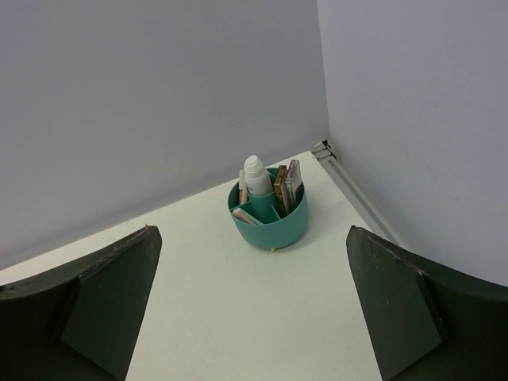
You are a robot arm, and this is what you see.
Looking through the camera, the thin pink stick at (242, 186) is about 23 in away.
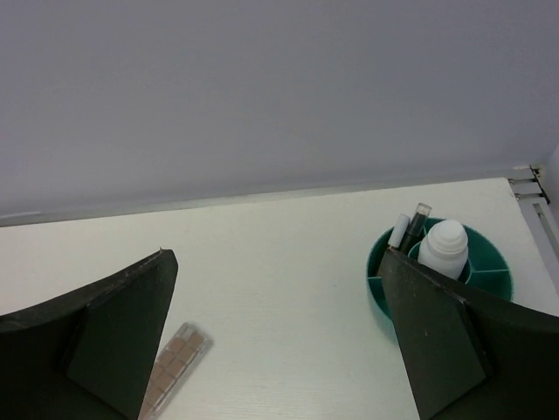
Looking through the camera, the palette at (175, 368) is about 18 in away.
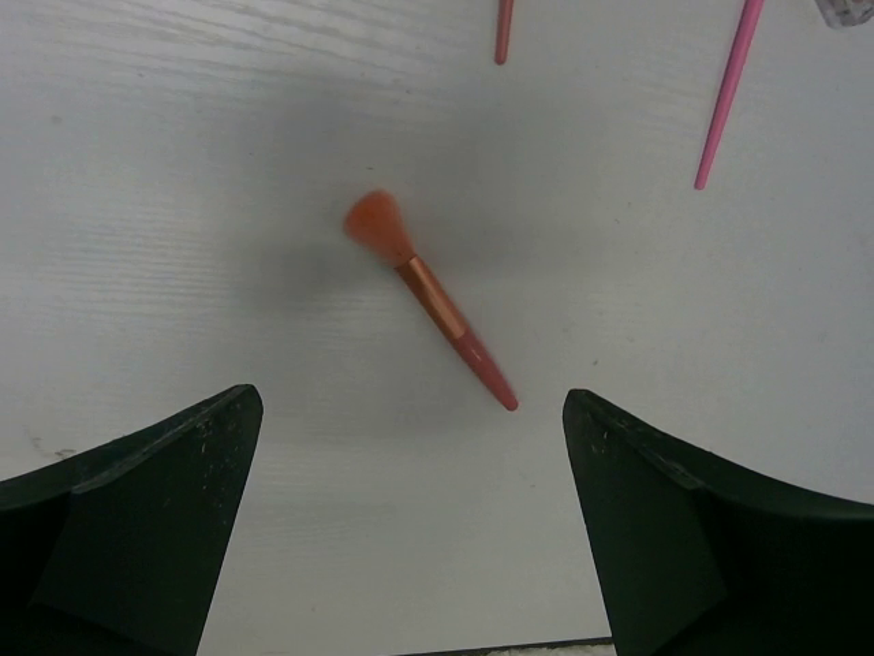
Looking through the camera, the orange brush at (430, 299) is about 8 in away.
